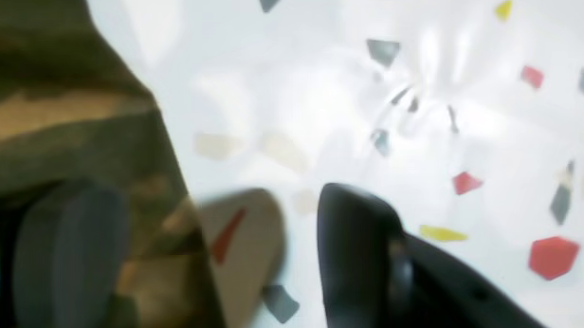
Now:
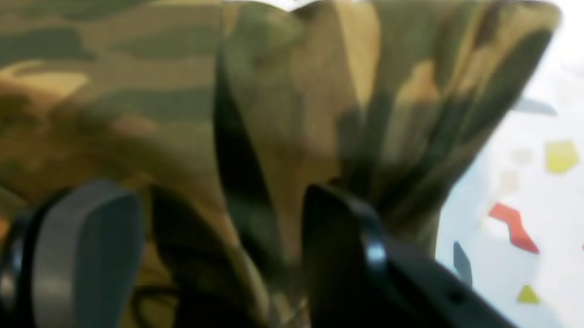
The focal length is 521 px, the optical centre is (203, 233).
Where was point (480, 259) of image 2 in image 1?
out of view
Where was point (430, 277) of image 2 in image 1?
on the gripper
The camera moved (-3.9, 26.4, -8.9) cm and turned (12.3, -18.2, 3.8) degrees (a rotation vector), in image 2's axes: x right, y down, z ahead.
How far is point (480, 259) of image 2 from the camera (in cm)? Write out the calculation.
Same point in image 1: out of view, so can't triangulate
Depth by eye ≈ 18.1 cm
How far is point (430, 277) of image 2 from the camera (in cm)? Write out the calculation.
Same point in image 1: it moves with the camera, so can't triangulate
Depth by eye ≈ 7.8 cm
